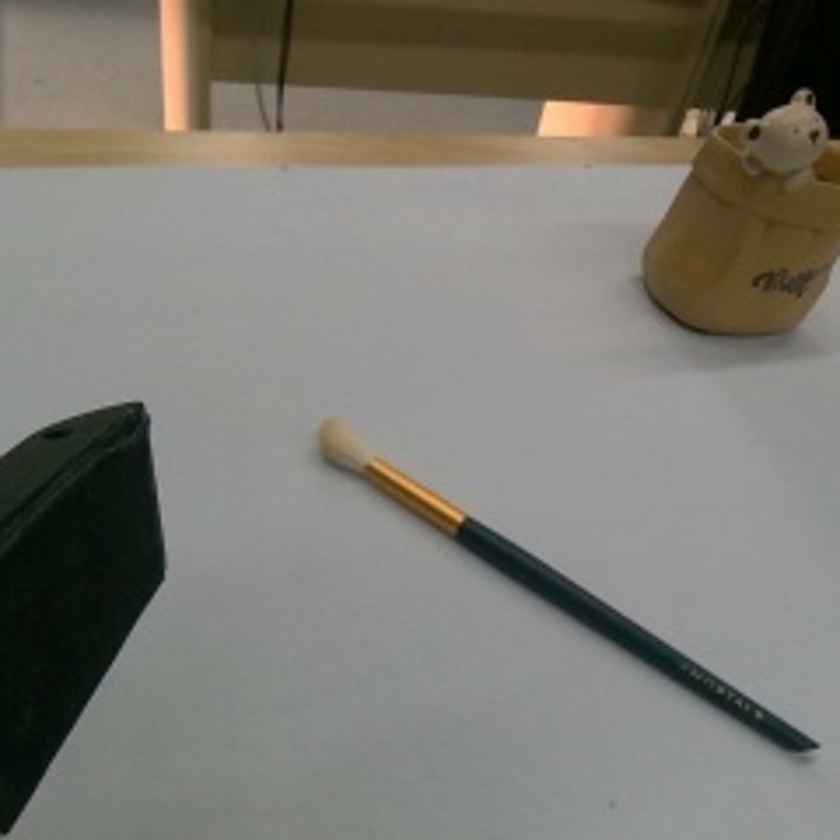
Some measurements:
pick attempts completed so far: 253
Question: In this image, which is closer: the fluffy-tipped brush at x=561, y=586 or the tan pouch-like cup at x=754, y=243?
Answer: fluffy-tipped brush

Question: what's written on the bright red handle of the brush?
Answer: the brush handle isn't red, it's a dark teal with small, hard-to-read lettering.

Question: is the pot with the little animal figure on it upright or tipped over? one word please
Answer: upright

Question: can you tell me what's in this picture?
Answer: a makeup-style brush lies on a pale tabletop, with a tan pot topped by a little white animal figure at the back right and a dark object at the left edge.

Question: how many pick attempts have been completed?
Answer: 253 pick attempts

Question: Width across the tan pouch-like cup at x=754, y=243, please. I need it in inches.
Answer: 2.9

